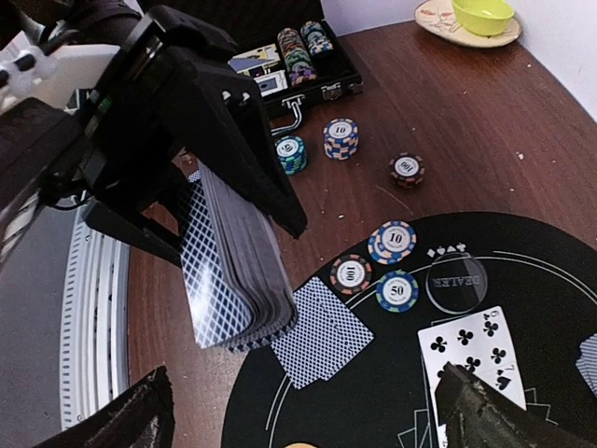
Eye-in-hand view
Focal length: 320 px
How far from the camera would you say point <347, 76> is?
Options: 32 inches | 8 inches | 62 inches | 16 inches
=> 16 inches
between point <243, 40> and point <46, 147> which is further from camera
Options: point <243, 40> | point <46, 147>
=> point <243, 40>
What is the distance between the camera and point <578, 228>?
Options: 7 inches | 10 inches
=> 10 inches
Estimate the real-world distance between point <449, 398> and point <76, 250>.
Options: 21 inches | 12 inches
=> 21 inches
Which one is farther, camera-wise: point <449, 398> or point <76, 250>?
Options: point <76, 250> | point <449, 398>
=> point <76, 250>
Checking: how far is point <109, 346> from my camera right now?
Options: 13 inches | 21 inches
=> 13 inches
